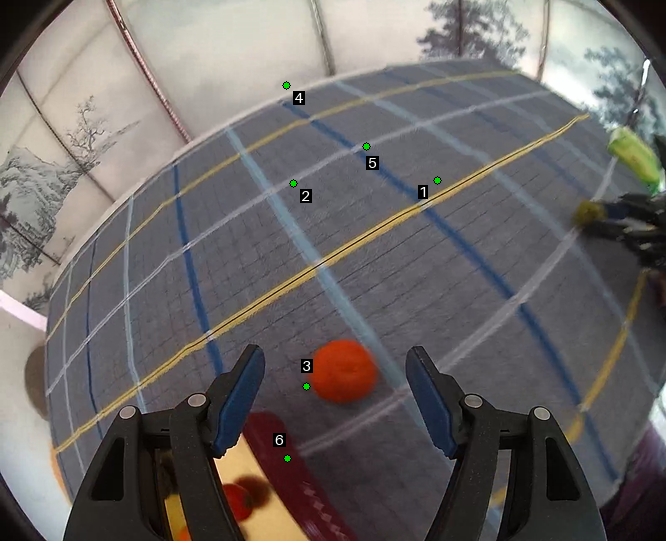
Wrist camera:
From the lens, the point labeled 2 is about 0.243 m away.
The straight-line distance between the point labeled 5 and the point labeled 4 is 0.607 m.
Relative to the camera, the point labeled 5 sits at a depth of 0.253 m.
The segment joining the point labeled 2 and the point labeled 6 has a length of 0.234 m.
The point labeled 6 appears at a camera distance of 0.118 m.
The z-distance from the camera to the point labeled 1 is 0.215 m.
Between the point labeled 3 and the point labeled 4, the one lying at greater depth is the point labeled 4.
